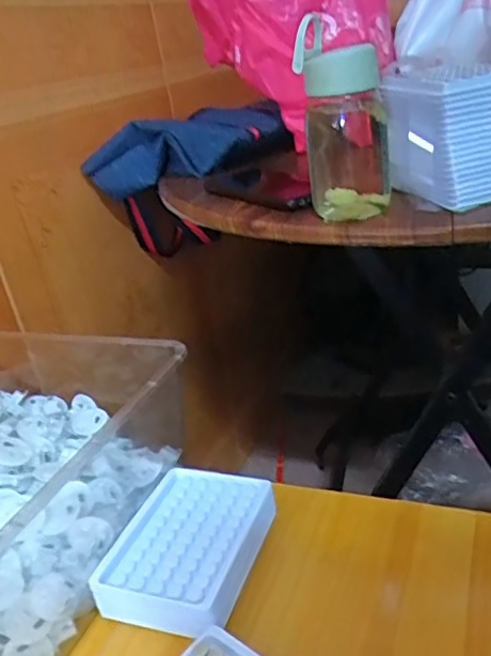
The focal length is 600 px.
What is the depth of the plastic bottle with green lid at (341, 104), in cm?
52.6
